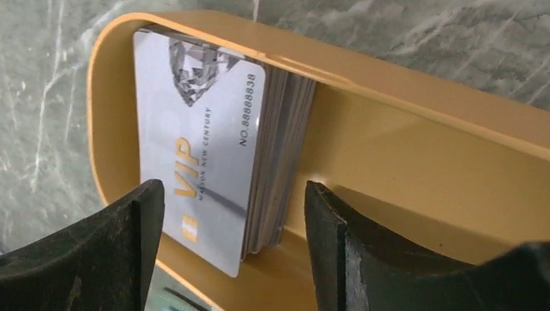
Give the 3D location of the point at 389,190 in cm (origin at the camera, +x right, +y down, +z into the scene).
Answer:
(4.0, 1.2, 14.5)

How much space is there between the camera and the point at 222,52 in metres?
0.131

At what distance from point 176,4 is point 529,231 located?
0.521 feet

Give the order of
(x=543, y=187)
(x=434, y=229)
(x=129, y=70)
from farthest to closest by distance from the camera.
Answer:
(x=129, y=70), (x=434, y=229), (x=543, y=187)

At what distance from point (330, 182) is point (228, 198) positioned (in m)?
0.039

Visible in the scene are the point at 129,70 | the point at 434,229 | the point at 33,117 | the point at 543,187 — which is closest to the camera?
the point at 543,187

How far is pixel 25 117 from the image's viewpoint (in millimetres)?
291

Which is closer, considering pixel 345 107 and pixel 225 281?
pixel 345 107

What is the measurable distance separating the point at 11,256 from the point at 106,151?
0.312 ft

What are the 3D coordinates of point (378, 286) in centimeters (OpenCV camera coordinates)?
(1.7, 2.1, 6.8)

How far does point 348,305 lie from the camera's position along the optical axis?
0.088 m

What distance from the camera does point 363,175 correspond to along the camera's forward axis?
0.149 m

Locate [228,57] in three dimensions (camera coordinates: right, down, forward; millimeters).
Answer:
(-15, -32, 130)

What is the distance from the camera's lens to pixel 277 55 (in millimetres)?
110

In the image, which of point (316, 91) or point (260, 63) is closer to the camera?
point (260, 63)

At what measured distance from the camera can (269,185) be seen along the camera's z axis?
5.99 inches

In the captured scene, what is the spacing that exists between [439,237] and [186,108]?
0.099 meters

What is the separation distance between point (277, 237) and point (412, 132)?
0.074 metres

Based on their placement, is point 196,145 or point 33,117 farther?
point 33,117

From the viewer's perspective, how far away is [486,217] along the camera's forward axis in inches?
5.14

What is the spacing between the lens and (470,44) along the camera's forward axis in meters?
0.121

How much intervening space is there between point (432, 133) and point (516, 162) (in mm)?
24

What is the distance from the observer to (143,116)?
0.532ft
